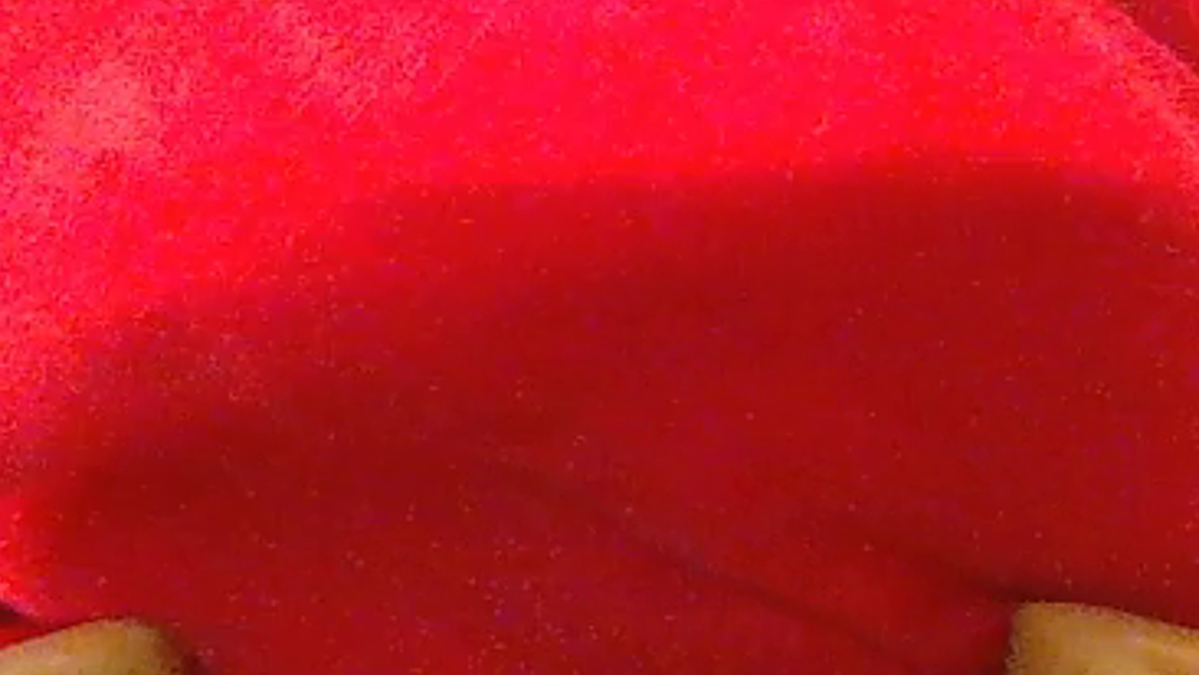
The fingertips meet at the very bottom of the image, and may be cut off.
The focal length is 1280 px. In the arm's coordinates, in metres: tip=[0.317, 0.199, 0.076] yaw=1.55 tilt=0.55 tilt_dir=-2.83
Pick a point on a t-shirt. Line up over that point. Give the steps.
T-shirt: at (512, 50)
Going straight down, the gripper lands at: (599, 670)
Error right in the picture ≈ 0.000 m
Error up in the picture ≈ 0.042 m
Picture right, in the arm's axes = (cos(yaw), sin(yaw)) = (cos(1.55), sin(1.55)) = (0.021, 1.000)
Picture up, in the arm's axes = (-sin(yaw), cos(yaw)) = (-1.000, 0.021)
Move = error right × picture right + error up × picture up = 0.000 × (0.021, 1.000) + 0.042 × (-1.000, 0.021) = (-0.042, 0.001) m
Target = tip + move = (0.317, 0.199) + (-0.042, 0.001) = (0.275, 0.200) m
Distance to move = √((-0.042)² + 0.001²) = 0.042 m
Lined up before the move (within 0.02 m)? 0.042 ≥ 0.02, so no
